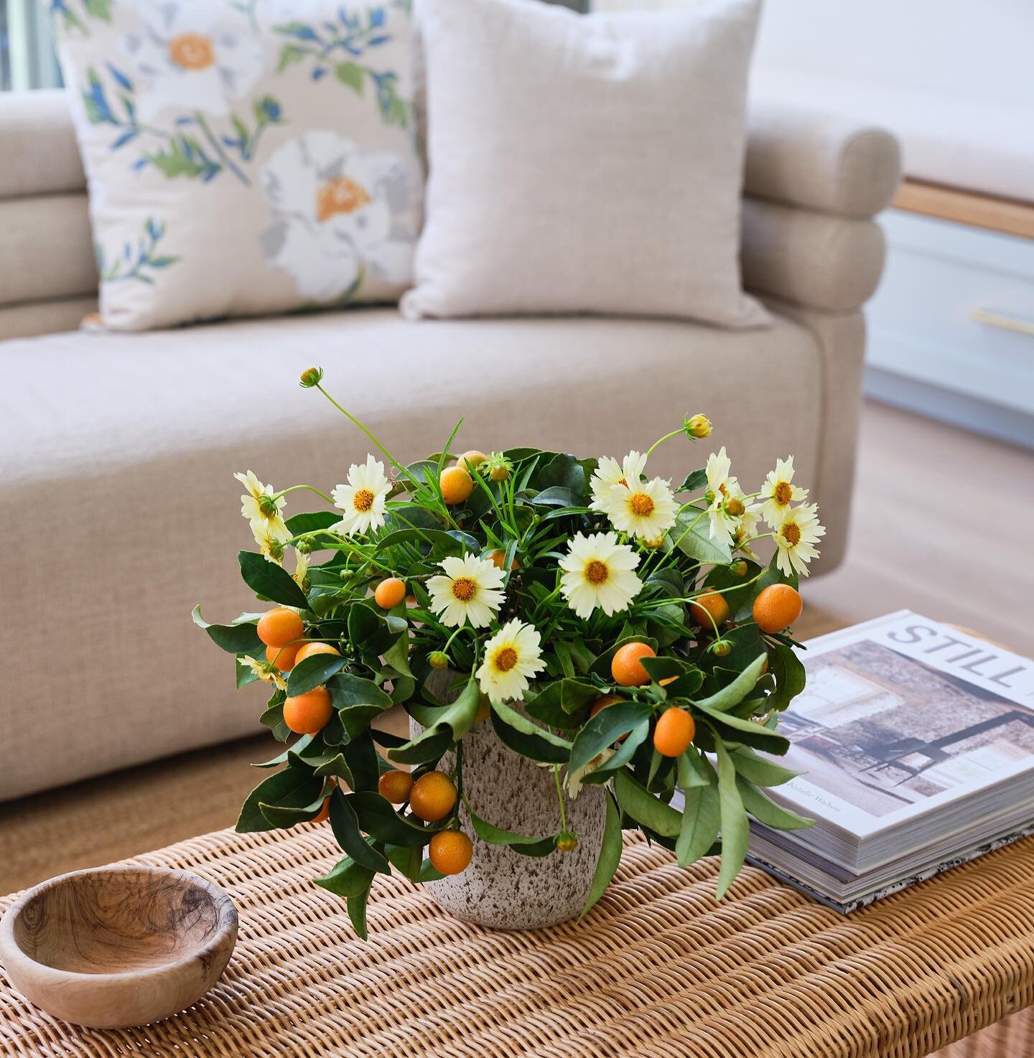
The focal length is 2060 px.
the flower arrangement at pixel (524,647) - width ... 1.1 ft
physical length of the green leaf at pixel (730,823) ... 0.3 ft
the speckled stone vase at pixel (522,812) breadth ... 0.4 ft
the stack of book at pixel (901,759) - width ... 0.7 ft
